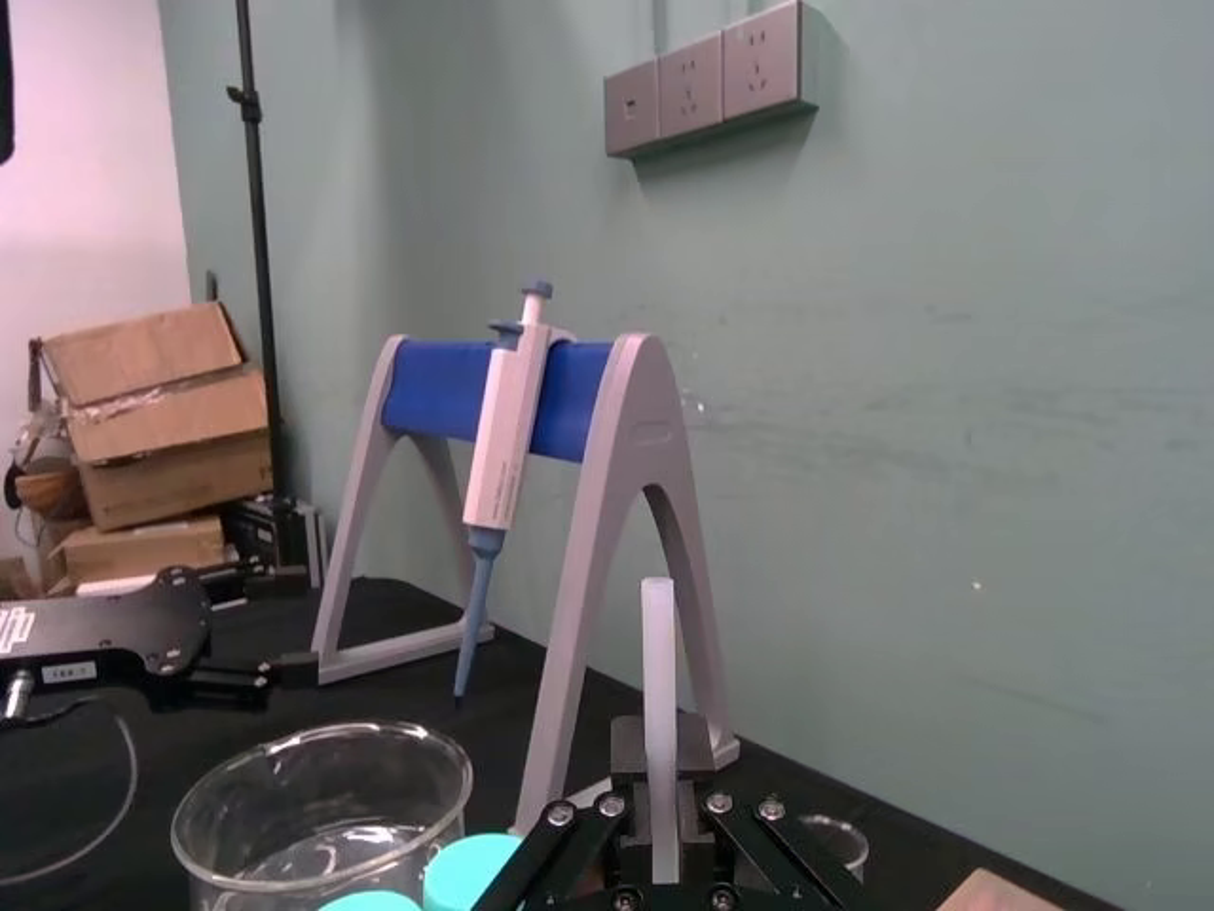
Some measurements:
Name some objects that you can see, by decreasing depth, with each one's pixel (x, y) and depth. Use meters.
- cardboard box: [165, 414]; 1.587 m
- cardboard box: [90, 553]; 1.534 m
- gray wall power socket: [630, 95]; 0.818 m
- gray wall power socket: [689, 76]; 0.756 m
- gray wall power socket: [769, 59]; 0.687 m
- white pipette: [516, 365]; 0.423 m
- clear glass beaker: [845, 841]; 0.338 m
- clear glass beaker: [304, 820]; 0.284 m
- cyan cap: [459, 873]; 0.203 m

